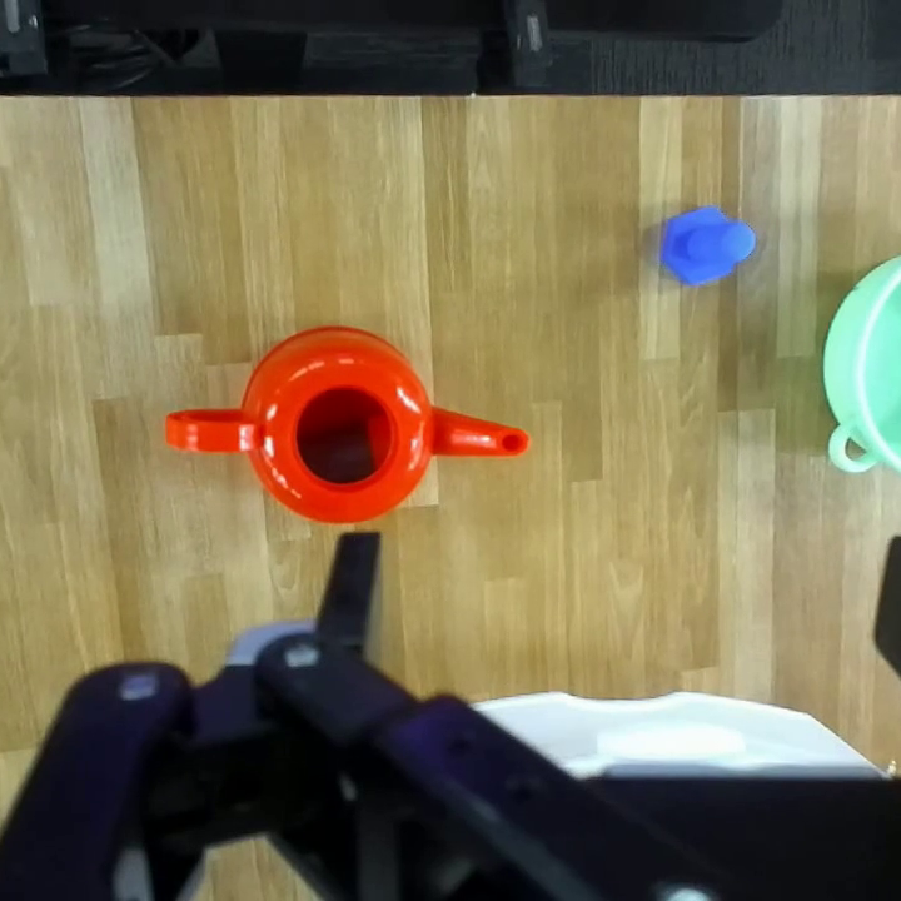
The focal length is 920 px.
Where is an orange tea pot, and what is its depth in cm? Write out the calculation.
Position in the image: (278, 376)
Edge pixels: (301, 516), (394, 345)
Apparent span = sqrt((394 - 301)^2 + (516 - 345)^2) = 195 px
Real span ≈ 10.5 cm
Distance from the camera = focal length * real span / apparent span = 920 * 10.5 / 195 = 49.5 cm
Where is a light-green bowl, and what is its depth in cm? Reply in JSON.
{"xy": [854, 344], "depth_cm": 57.0}
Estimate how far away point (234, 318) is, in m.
0.55
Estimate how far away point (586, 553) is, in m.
0.61
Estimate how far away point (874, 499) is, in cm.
64.3
